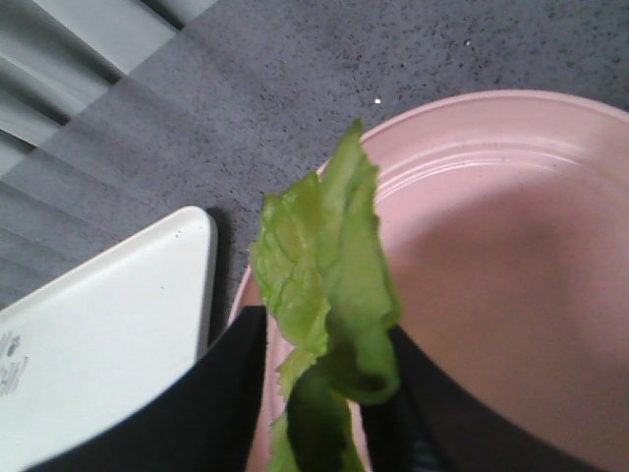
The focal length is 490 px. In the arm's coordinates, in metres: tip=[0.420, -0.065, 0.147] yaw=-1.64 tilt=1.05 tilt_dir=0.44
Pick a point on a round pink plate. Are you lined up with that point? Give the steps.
Round pink plate: at (503, 197)
Where the gripper would land if it went straight down: (317, 345)
Error right in the picture: about 0.031 m
Error up in the picture: about 0.068 m
Picture right, in the arm's axes = (cos(yaw), sin(yaw)) = (cos(-1.64), sin(-1.64)) = (-0.069, -0.998)
Picture up, in the arm's axes = (-sin(yaw), cos(yaw)) = (0.998, -0.069)
Move = error right * picture right + error up * picture up = 0.031 * (-0.069, -0.998) + 0.068 * (0.998, -0.069) = (0.066, -0.036) m
Goal = tip + move = (0.420, -0.065) + (0.066, -0.036) = (0.486, -0.101) m
Distance to move = sqrt(0.066^2 + (-0.036)^2) = 0.075 m
Lined up (within 0.02 m)? 0.075 >= 0.02, so no
